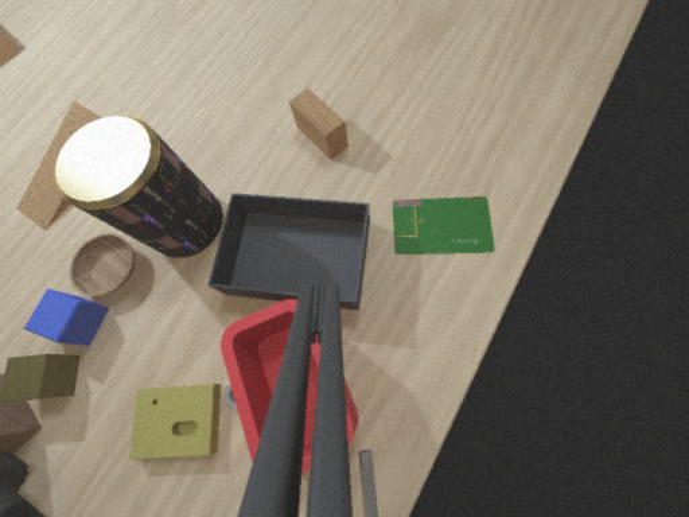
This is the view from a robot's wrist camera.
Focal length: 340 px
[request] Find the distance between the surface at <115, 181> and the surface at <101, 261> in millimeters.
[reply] 141
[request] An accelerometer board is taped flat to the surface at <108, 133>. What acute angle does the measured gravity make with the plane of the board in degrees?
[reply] 90
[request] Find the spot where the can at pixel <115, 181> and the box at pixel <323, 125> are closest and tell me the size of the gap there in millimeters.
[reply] 110
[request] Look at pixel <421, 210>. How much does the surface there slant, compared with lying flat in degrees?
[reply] 0
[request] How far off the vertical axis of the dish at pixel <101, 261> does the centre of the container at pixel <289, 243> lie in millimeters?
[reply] 178
